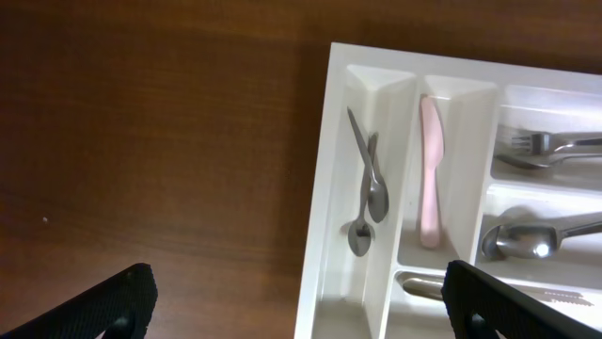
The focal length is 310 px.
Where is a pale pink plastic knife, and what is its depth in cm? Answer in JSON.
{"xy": [431, 122], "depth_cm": 35.0}
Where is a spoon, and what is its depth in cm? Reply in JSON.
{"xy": [528, 240], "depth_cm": 34.7}
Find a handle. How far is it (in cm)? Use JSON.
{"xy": [429, 217], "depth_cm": 35.7}
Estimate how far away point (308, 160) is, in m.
0.362
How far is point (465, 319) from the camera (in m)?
0.084
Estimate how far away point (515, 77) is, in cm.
30.3
